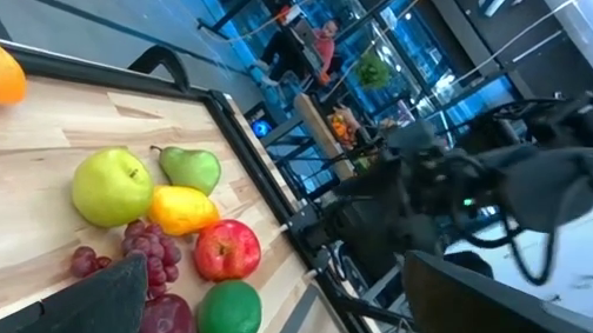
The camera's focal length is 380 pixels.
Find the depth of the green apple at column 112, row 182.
I'd say 0.355 meters.
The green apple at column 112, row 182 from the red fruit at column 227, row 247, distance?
I'd say 0.162 meters.
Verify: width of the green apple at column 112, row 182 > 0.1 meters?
No.
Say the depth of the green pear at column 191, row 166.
The depth is 0.514 meters.
